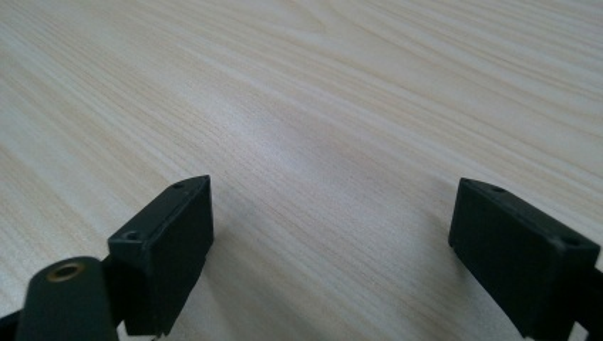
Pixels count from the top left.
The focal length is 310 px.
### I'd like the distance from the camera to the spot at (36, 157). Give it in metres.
Approximately 0.120 metres

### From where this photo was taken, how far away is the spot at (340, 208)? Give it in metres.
Approximately 0.111 metres

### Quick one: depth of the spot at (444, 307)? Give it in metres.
Approximately 0.096 metres

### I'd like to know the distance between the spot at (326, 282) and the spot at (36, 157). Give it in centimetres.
Approximately 12.1 centimetres

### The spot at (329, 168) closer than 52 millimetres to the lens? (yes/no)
No

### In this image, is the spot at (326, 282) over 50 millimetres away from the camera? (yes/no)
Yes

